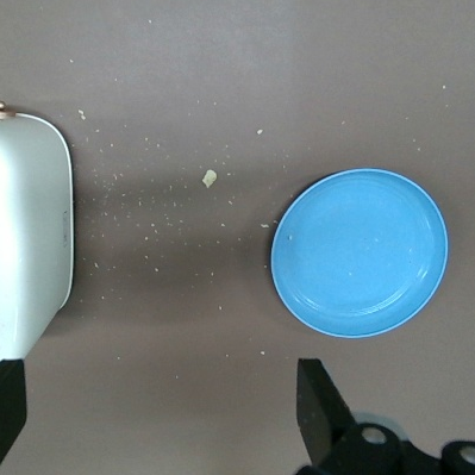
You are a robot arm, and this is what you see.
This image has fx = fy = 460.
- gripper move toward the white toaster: left by 5 in, up by 1 in, forward by 9 in
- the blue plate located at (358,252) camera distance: 21 in
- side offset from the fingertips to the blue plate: right by 8 in
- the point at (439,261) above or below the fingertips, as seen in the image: above
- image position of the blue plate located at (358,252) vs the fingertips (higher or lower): higher
